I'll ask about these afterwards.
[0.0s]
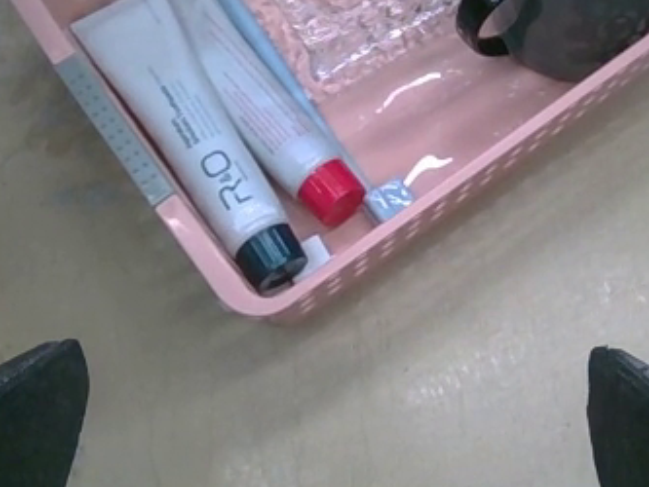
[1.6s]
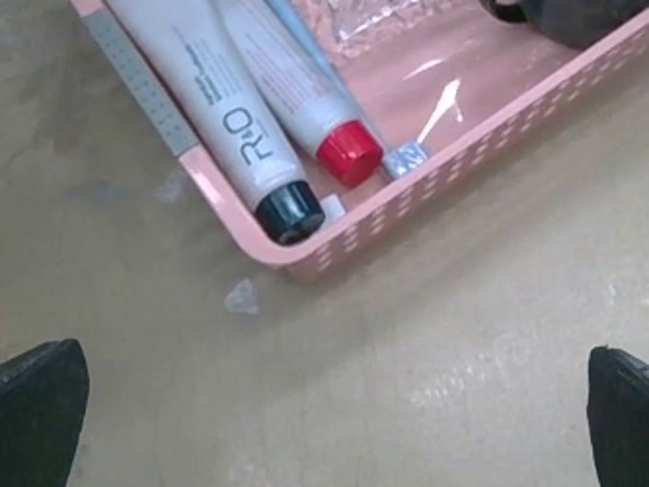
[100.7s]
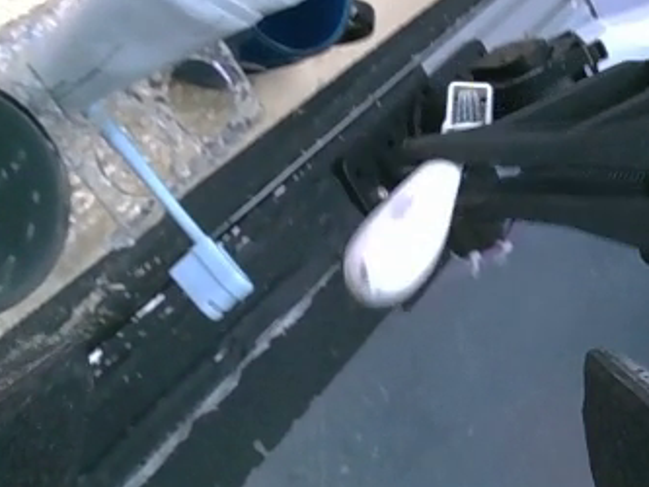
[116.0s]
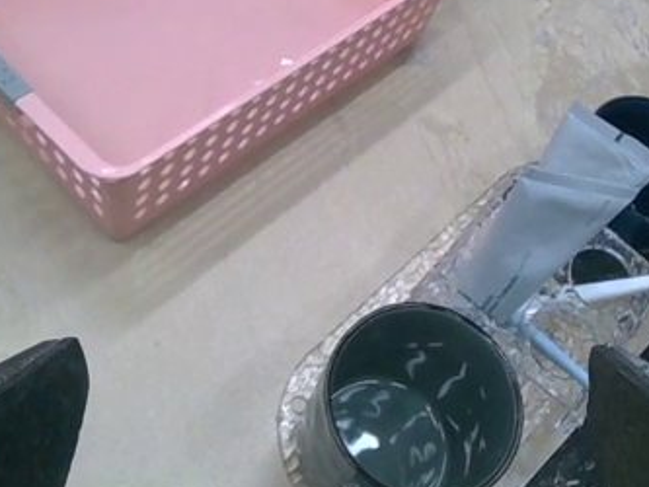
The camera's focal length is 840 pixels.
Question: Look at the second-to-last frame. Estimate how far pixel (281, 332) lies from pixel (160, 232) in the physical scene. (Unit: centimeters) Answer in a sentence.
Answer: I'd say 9.2 cm.

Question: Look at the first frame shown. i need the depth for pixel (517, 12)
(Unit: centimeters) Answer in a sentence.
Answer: The depth is 38.3 cm.

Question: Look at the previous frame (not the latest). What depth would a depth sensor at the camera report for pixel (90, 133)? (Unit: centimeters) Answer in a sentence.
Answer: It's roughly 34.8 cm from the lens.

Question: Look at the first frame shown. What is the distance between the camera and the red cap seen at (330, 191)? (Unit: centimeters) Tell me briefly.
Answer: Roughly 39.3 cm.

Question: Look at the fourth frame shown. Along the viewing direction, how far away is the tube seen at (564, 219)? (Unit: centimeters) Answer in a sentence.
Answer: It's 34.4 cm away.

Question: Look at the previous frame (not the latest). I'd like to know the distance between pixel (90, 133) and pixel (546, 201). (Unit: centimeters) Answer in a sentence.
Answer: I'd say 21.5 cm.

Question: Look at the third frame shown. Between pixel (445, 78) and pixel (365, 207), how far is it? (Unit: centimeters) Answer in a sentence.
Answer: My estimate is 14.4 cm.

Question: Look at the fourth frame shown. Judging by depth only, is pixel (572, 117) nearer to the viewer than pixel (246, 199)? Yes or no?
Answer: Yes.

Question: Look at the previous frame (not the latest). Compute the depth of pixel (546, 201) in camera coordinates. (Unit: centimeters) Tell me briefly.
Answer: Roughly 19.6 cm from the viewpoint.

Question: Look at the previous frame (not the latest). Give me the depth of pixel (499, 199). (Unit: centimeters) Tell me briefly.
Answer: Maybe 20.0 cm.

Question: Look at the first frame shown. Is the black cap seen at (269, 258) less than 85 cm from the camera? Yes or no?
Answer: Yes.

